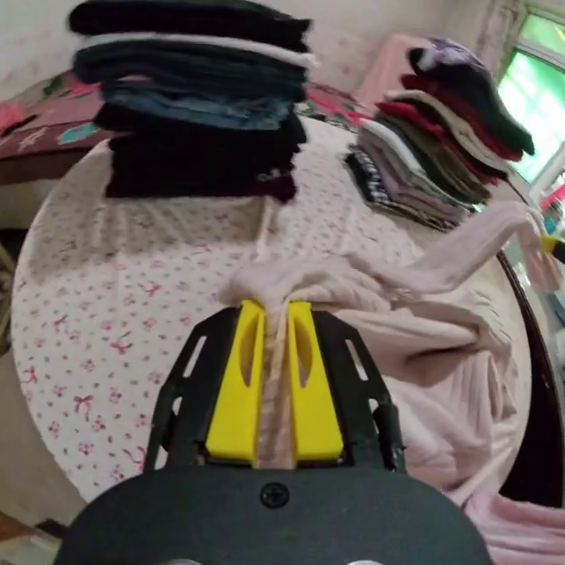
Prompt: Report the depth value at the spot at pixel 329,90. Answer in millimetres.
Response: 2135 millimetres

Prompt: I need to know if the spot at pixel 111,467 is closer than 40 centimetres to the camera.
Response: Yes

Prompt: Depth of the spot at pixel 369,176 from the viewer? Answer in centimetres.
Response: 64.8 centimetres

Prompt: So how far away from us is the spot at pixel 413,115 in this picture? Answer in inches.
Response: 20.4 inches

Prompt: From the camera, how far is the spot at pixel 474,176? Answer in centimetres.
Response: 54.2 centimetres

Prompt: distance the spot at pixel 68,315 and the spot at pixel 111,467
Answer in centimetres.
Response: 22.0 centimetres

